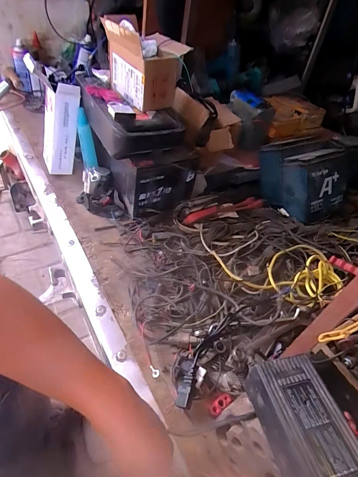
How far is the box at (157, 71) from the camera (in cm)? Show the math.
Edges: (132, 15), (132, 106)
Real size ~ 21.2 cm
Size in pixels = 106 - 15 = 91 px
Focal length ~ 290 px
Depth = focal length * real size / size in pixels = 290 * 21.2 / 91 = 67.6 cm
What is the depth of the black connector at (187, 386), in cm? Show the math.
Edges: (189, 356), (181, 409)
Real size ~ 8.7 cm
Size in pixels = sqrt((189 - 181)**2 + (409 - 356)**2) = 54 px
Depth = focal length * real size / size in pixels = 290 * 8.7 / 54 = 46.7 cm
